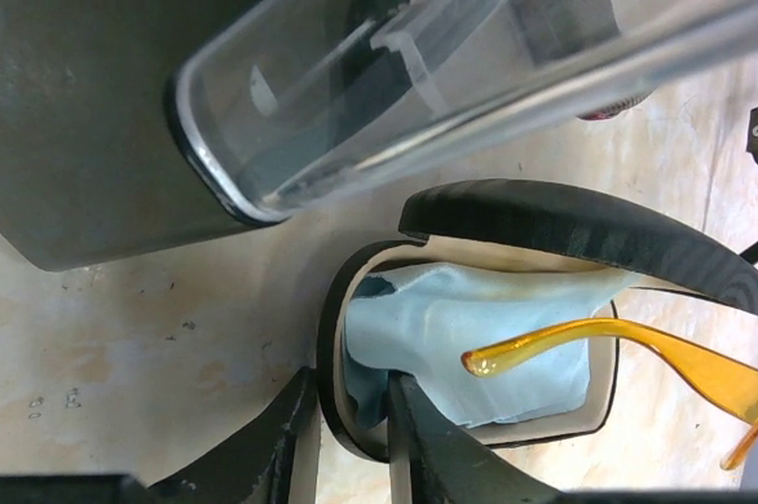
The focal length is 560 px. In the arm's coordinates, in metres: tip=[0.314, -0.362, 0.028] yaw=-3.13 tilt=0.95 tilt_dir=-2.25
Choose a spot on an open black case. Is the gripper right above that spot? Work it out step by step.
Open black case: at (558, 228)
Going straight down, the gripper lands at: (351, 382)
Gap right in the image ~ 0.006 m
Gap up in the image ~ 0.043 m
Image right, in the arm's axes = (cos(yaw), sin(yaw)) = (cos(-3.13), sin(-3.13)) = (-1.000, -0.012)
Image up, in the arm's axes = (-sin(yaw), cos(yaw)) = (0.012, -1.000)
Move = gap right * image right + gap up * image up = 0.006 * (-1.000, -0.012) + 0.043 * (0.012, -1.000) = (-0.005, -0.043) m
New position = tip + move = (0.314, -0.362) + (-0.005, -0.043) = (0.309, -0.405) m
Distance to move = sqrt((-0.005)**2 + (-0.043)**2) = 0.043 m
Lined up (within 0.02 m)? 0.043 >= 0.02, so no
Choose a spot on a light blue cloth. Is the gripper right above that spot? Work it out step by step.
Light blue cloth: at (468, 336)
Going straight down, the gripper lands at: (351, 382)
Gap right in the image ~ 0.025 m
Gap up in the image ~ 0.013 m
Image right, in the arm's axes = (cos(yaw), sin(yaw)) = (cos(-3.13), sin(-3.13)) = (-1.000, -0.012)
Image up, in the arm's axes = (-sin(yaw), cos(yaw)) = (0.012, -1.000)
Move = gap right * image right + gap up * image up = 0.025 * (-1.000, -0.012) + 0.013 * (0.012, -1.000) = (-0.025, -0.013) m
New position = tip + move = (0.314, -0.362) + (-0.025, -0.013) = (0.289, -0.375) m
Distance to move = sqrt((-0.025)**2 + (-0.013)**2) = 0.028 m
Lined up (within 0.02 m)? 0.028 >= 0.02, so no
